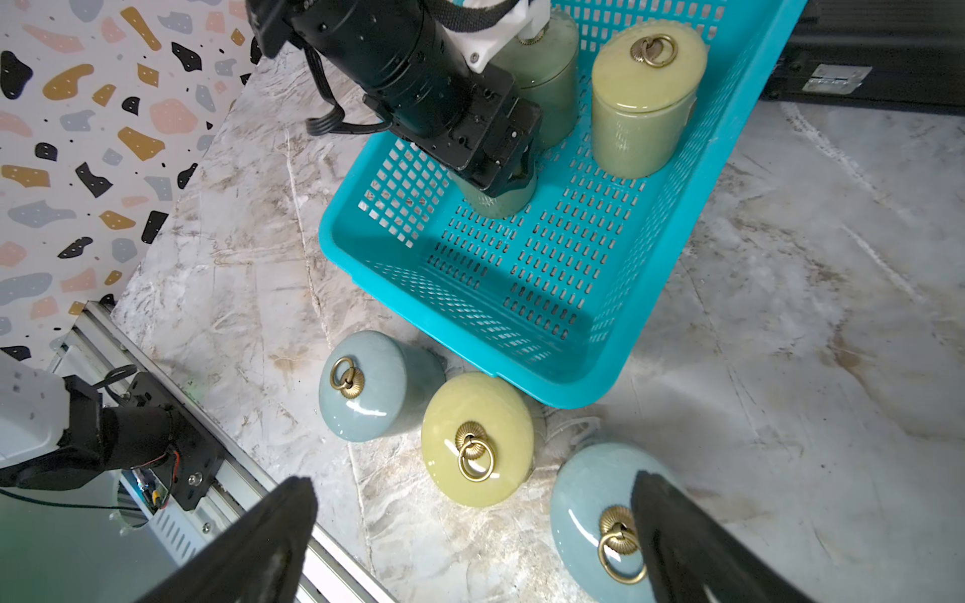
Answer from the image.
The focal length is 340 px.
Query: Pick the one farther from the gripper's fingertips: the canister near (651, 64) or the teal basket near (534, 292)?
Result: The canister
Query: Hey, can you tell whether the gripper is left or right of the black case near (869, 53) in this picture?
Result: Left
Query: If the gripper moves 40 cm forward, will its fingertips overshoot the black case near (869, 53)?
Result: Yes
